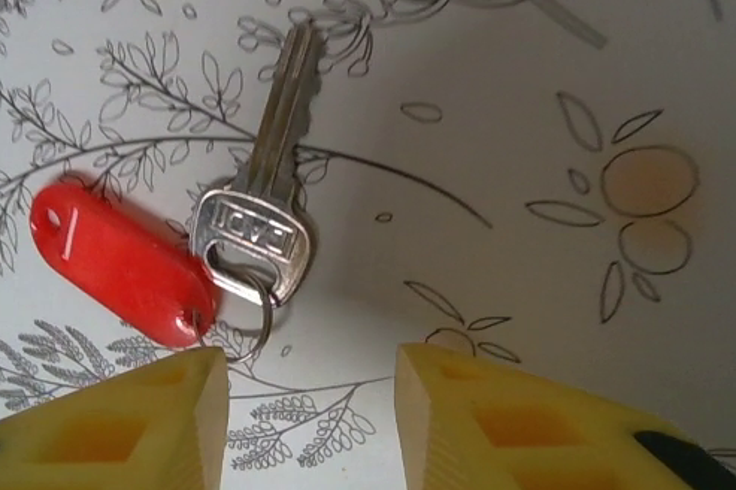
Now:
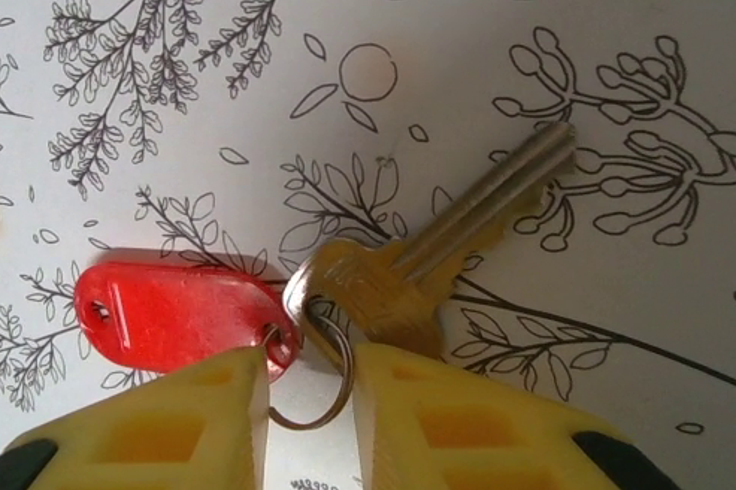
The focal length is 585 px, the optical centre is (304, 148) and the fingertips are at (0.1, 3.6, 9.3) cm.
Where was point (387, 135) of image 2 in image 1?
[168, 15]
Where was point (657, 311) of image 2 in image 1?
[355, 128]
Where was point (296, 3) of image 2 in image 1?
out of view
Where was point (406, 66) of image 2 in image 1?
out of view
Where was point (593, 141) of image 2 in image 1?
[303, 3]
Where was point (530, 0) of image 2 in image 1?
out of view
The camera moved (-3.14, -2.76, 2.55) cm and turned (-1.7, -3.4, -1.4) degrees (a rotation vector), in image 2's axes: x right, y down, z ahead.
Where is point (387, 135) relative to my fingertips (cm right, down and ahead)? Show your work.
Match in image 1: (168, 15)
Lens distortion: small
Without the rotation = (168, 15) rotated by (1.7, 3.4, 1.4) degrees = (207, -5)
Parallax in x = 207 - 387 = -180 px
Pixels from centre = 207 - 304 = -97 px
Depth = (focal length * move right - pixels from centre * move ahead) / parallax = (585 * (-3.14) - (-97) * 2.55) / (-180) = (-1836.9 - (-247.35)) / (-180) = -1589.55 / (-180) = 8.8 cm
Right of the camera = (x - centre x) * depth / focal length = (387 - 304) * 8.8 / 585 = 1.2 cm
Down from the camera = (y - centre y) * depth / focal length = (135 - 148) * 8.8 / 585 = -0.2 cm
From the fingertips = (right, down, depth) - fingertips = (1.2, -0.2, 8.8) - (0.1, 3.6, 9.3) = (1.1, -3.8, -0.5) cm
Would closing now pinch that exact spot? no
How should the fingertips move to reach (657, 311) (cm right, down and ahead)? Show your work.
Match in image 1: (355, 128)
Lens distortion: small
Without the rotation = (355, 128) rotated by (1.7, 3.4, 1.4) degrees = (391, 112)
Parallax in x = 391 - 657 = -266 px
Pixels from centre = 391 - 304 = 87 px
Depth = (focal length * move right - pixels from centre * move ahead) / parallax = (585 * (-3.14) - 87 * 2.55) / (-266) = (-1836.9 - 221.85) / (-266) = -2058.75 / (-266) = 7.7 cm
Right of the camera = (x - centre x) * depth / focal length = (657 - 304) * 7.7 / 585 = 4.6 cm
Down from the camera = (y - centre y) * depth / focal length = (311 - 148) * 7.7 / 585 = 2.1 cm
From the fingertips = (right, down, depth) - fingertips = (4.6, 2.1, 7.7) - (0.1, 3.6, 9.3) = (4.5, -1.5, -1.6) cm
Would closing now pinch that exact spot? no
